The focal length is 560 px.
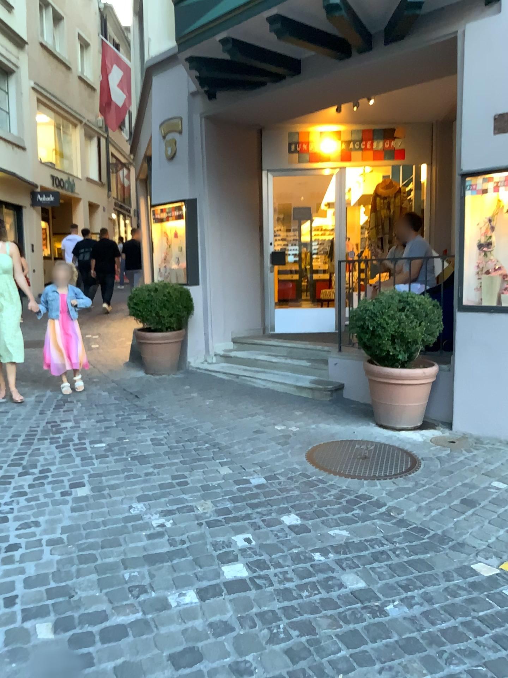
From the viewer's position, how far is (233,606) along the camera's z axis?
2082 mm

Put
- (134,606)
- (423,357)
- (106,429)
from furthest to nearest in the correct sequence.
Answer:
(423,357)
(106,429)
(134,606)

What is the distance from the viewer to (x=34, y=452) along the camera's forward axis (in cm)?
366

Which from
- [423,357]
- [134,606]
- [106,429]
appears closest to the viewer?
[134,606]

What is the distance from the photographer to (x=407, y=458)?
3.64 metres

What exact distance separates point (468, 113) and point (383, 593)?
3.30 m

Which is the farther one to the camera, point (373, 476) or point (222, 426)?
point (222, 426)

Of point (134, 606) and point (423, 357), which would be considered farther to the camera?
point (423, 357)

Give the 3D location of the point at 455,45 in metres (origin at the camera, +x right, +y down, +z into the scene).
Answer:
(1.48, -2.10, 4.15)

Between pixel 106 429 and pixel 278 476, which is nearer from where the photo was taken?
pixel 278 476

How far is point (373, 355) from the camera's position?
170 inches

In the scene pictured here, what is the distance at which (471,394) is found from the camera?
4160 mm

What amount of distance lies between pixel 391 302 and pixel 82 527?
2.60m

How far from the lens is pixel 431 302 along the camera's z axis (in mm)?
4230

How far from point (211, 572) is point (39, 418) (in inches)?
102

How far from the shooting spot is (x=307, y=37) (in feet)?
15.0

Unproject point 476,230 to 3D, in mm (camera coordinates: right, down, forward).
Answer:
(1640, -742, 4148)

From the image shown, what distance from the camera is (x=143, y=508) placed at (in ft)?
9.45

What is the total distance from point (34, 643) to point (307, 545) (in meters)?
1.17

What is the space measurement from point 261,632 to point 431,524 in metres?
1.17

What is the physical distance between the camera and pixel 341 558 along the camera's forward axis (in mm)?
2424

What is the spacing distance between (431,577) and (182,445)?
1991 millimetres

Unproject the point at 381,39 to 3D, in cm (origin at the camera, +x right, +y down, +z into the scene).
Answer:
(101, -230, 446)
